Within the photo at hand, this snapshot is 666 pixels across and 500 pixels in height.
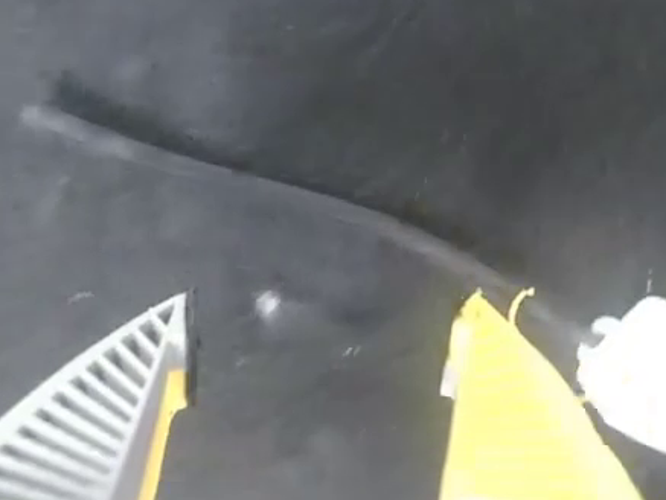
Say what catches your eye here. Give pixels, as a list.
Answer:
- thin black cable (247, 179)

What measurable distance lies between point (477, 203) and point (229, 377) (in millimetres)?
71

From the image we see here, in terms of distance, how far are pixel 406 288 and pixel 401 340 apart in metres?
0.015

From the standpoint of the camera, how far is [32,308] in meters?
0.150

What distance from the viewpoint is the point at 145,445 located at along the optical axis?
96 millimetres

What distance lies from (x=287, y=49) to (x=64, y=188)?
53 millimetres

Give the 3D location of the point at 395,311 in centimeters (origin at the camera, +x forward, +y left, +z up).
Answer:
(16.4, -1.4, -1.4)

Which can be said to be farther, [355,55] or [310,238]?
[310,238]

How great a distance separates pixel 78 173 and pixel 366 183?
0.059 meters

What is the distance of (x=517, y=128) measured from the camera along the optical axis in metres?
0.142

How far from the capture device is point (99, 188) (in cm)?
13.7

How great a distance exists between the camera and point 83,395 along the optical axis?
96 millimetres

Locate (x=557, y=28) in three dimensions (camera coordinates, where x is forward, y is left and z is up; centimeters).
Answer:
(13.2, -4.1, 4.1)

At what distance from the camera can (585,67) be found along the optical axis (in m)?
0.137

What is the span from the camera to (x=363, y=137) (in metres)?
0.139

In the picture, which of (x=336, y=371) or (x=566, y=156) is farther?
(x=336, y=371)

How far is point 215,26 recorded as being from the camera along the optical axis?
122 millimetres

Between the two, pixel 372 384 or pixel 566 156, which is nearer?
pixel 566 156
